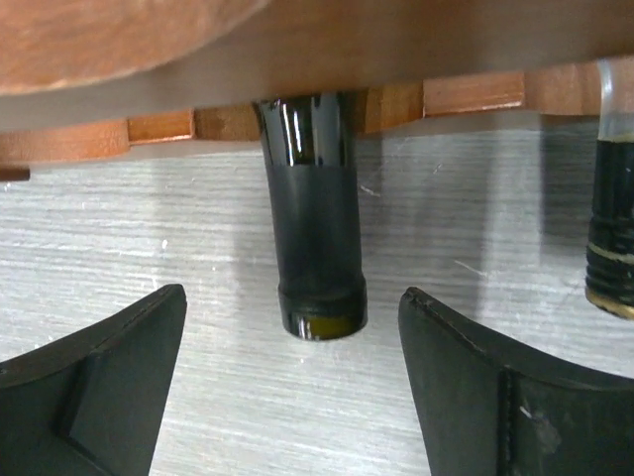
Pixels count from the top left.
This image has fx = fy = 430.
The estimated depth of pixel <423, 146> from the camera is 15.9 centimetres.
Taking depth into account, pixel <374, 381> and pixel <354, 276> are 6.6 centimetres apart.
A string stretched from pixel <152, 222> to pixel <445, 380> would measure 14.3 centimetres.
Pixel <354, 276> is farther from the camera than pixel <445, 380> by 3.1 centimetres.
